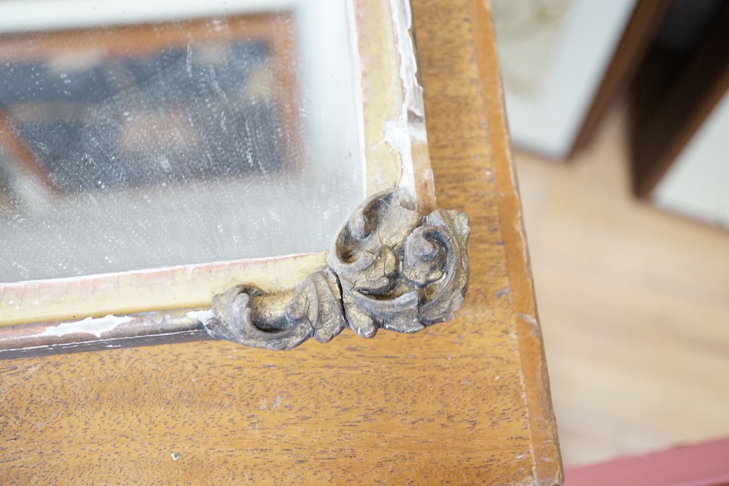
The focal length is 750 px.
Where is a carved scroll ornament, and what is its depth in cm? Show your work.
Pixel: (358, 282)
Endpoints: (212, 337), (466, 243)
Span in pixels = √((466 − 212)² + (337 − 243)²) = 271 px
True span ≈ 11.5 cm
Distance from the camera = focal length × true span / span in pixels = 750 × 11.5 / 271 = 31.8 cm
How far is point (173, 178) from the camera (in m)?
0.36
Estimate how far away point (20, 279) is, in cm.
34.2
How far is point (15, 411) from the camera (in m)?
0.36
